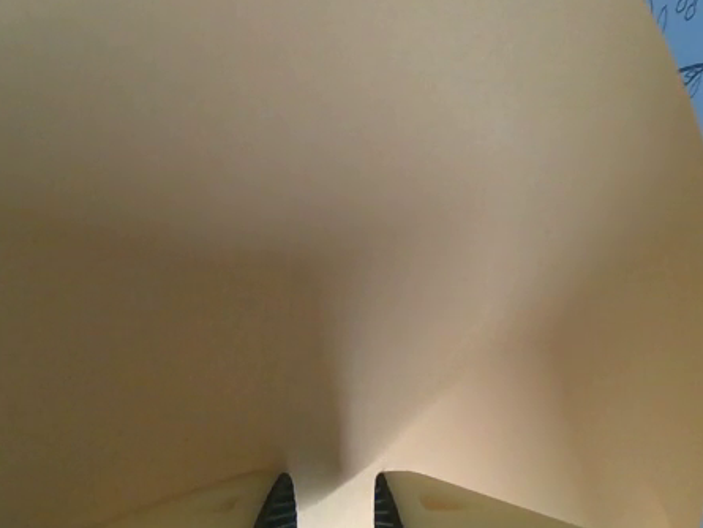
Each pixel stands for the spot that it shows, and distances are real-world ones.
Operator: I'm wondering how far the spot at pixel (98, 489) is from the spot at pixel (378, 348). Use a full sentence.
Robot: The vector from the spot at pixel (378, 348) to the spot at pixel (98, 489) has a length of 4.2 centimeters.
Operator: What depth would a depth sensor at the camera report for the sheet at pixel (280, 209)? Use a full sentence.
Robot: The sheet at pixel (280, 209) has a depth from the camera of 7.4 centimeters.
Operator: Let me know the depth of the spot at pixel (278, 214). Use a full sentence.
Robot: Along the camera's viewing axis, the spot at pixel (278, 214) is 7.4 centimeters out.
Operator: Report the depth value at the spot at pixel (416, 323). Use a full sentence.
Robot: By my estimate, the spot at pixel (416, 323) is 9.5 centimeters from the camera.
Operator: Work out how far the spot at pixel (98, 489) is from the camera's viewpoint. Use a full sentence.
Robot: In camera coordinates, the spot at pixel (98, 489) has a depth of 7.0 centimeters.
Operator: Is the spot at pixel (283, 68) nearer to the point the photo was taken from than the spot at pixel (378, 348)? Write 1 for yes and 0 for no.
Robot: 1
Operator: How far from the camera would you say the spot at pixel (329, 22) is? Use a full sentence.
Robot: Measured from the camera, the spot at pixel (329, 22) is 7.0 centimeters away.
Operator: Estimate how far the sheet at pixel (280, 209) lies from the spot at pixel (416, 323) in the physical scene. Use a full sentence.
Robot: The vector from the spot at pixel (416, 323) to the sheet at pixel (280, 209) has a length of 3.2 centimeters.
